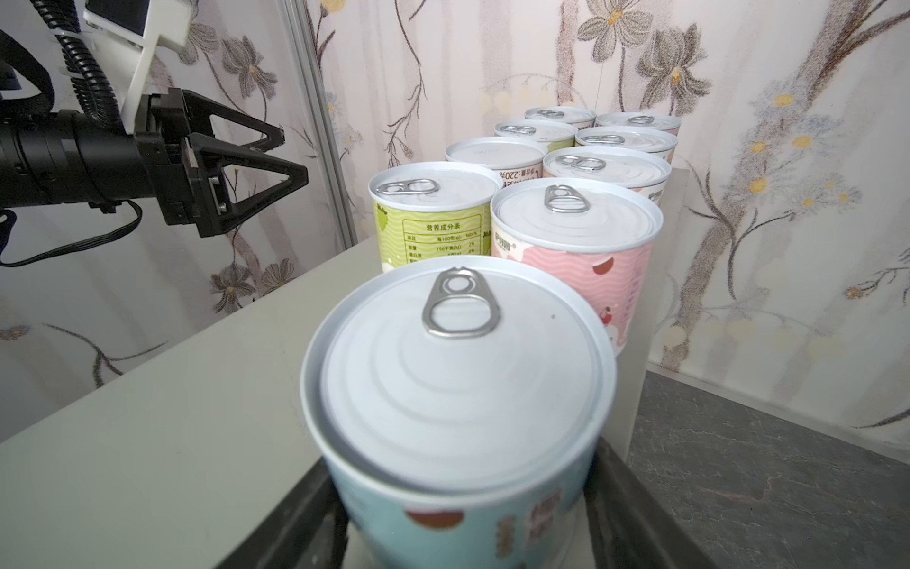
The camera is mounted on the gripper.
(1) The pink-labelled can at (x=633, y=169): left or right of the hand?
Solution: right
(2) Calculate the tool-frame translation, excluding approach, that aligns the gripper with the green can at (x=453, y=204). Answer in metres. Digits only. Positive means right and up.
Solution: [-0.004, 0.046]
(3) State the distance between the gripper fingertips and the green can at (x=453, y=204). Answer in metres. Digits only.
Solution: 0.099
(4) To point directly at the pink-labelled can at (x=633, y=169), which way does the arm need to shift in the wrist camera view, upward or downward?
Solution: up
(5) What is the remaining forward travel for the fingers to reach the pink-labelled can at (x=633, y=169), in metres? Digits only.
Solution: 0.141
